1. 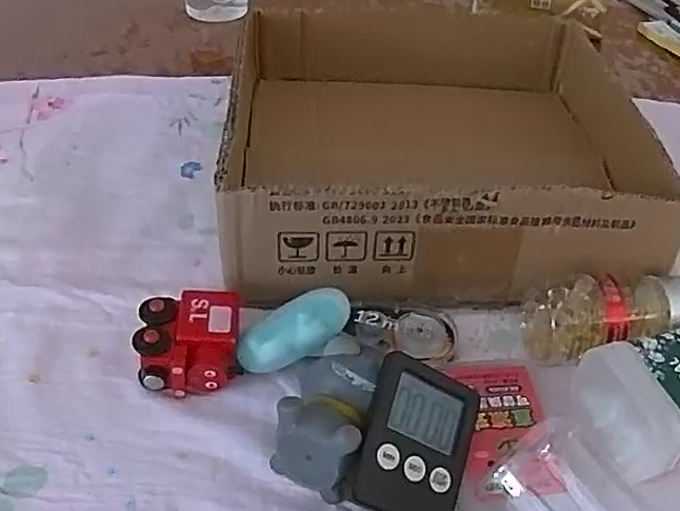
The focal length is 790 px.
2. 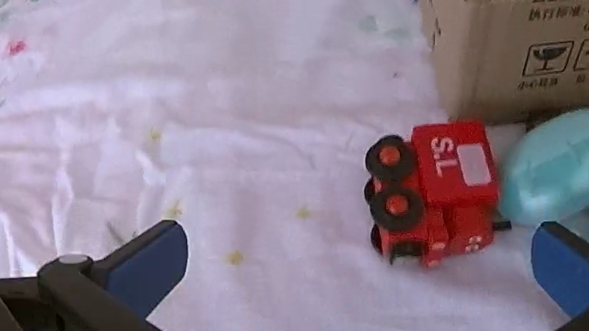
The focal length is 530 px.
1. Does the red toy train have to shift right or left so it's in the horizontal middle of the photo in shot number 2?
Left
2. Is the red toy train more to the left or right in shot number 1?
Left
